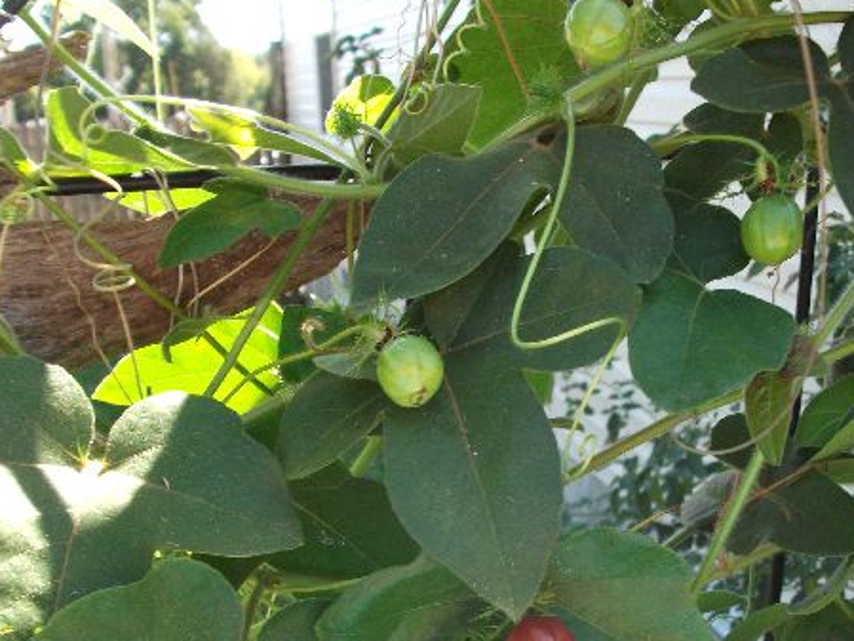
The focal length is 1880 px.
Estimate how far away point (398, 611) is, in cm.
58.7
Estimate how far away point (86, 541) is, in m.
0.579
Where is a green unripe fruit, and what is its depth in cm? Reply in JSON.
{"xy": [409, 371], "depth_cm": 56.4}
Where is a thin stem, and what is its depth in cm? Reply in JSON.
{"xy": [668, 54], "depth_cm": 61.3}
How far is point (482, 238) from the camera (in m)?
0.573
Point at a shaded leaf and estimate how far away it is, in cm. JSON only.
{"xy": [497, 194], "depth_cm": 58.2}
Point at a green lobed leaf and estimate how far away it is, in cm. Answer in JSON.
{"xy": [499, 421], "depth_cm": 56.5}
